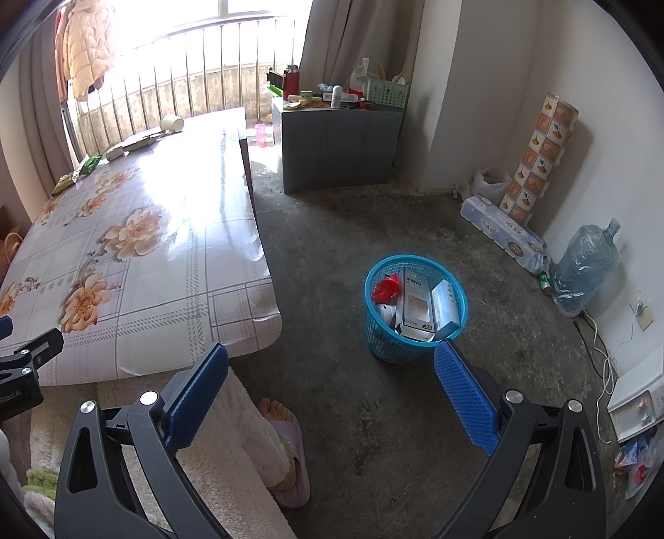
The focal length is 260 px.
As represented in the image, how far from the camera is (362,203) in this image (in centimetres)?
115.7

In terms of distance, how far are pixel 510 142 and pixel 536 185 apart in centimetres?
43.4

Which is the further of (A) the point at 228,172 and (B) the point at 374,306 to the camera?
(B) the point at 374,306

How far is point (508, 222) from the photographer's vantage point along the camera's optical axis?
3.360ft

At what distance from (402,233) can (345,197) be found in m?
0.335

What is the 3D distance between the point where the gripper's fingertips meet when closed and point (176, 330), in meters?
0.138

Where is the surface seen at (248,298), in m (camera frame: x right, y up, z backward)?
(-0.067, -0.020, -0.205)

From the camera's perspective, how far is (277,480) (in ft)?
1.183

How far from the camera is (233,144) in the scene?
0.441 meters

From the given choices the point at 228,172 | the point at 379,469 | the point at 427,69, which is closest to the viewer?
the point at 228,172

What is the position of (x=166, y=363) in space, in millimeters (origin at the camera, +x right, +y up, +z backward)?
(-129, -71, -164)

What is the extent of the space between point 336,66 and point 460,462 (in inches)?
66.01

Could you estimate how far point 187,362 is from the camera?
167mm

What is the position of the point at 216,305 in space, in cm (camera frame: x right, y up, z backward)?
(-9.4, -2.7, -19.8)

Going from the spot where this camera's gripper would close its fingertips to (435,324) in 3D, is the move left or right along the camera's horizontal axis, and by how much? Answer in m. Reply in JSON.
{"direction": "right", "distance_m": 0.246}

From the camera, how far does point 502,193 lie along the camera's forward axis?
3.654 ft

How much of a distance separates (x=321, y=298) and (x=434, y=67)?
45.63 inches

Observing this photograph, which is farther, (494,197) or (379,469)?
(494,197)

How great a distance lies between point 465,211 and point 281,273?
950 mm

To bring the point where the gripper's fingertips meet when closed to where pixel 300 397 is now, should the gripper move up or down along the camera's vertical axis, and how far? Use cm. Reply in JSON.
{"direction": "down", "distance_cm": 28.2}

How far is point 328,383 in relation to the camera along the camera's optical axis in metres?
0.631

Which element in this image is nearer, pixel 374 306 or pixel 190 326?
pixel 190 326

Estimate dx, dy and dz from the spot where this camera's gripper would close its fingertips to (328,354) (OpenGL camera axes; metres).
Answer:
(-0.004, -0.187, -0.554)

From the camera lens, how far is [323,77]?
1043 millimetres

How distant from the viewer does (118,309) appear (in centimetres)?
18.5

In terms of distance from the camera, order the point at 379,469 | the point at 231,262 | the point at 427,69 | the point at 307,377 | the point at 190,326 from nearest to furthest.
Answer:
the point at 190,326 < the point at 231,262 < the point at 379,469 < the point at 307,377 < the point at 427,69

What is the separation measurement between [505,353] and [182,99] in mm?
2724
